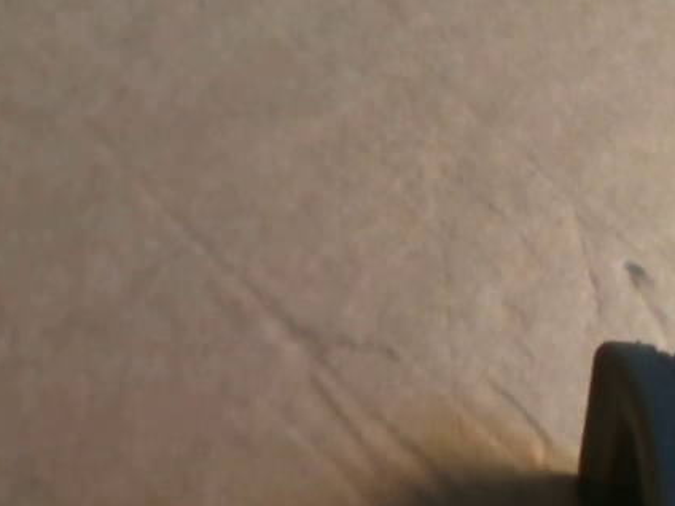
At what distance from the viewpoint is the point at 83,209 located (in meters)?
0.122

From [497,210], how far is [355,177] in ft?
0.075

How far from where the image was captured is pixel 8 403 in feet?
0.342

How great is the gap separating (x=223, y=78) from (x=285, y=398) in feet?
0.175

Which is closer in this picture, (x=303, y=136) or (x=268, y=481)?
(x=268, y=481)

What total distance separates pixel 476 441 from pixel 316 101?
5.8 cm

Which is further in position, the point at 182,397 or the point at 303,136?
the point at 303,136

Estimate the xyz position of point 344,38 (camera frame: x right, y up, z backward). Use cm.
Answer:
(0.1, 3.6, -16.0)

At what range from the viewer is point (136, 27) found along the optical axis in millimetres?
145

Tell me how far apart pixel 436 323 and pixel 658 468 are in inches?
1.75

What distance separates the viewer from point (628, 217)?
157 millimetres

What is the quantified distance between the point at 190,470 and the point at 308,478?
1.4 centimetres

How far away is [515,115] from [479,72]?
0.010 meters

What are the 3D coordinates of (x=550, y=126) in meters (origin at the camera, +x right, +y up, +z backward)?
(0.036, 0.021, -0.164)

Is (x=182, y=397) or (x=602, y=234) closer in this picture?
(x=182, y=397)

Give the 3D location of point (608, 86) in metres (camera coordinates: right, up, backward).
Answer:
(0.049, 0.030, -0.176)

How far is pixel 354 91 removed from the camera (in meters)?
0.153

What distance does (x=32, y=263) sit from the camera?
4.53 inches

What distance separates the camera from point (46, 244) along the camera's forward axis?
117 millimetres

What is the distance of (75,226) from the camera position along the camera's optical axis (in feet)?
0.394

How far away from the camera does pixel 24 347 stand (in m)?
0.109
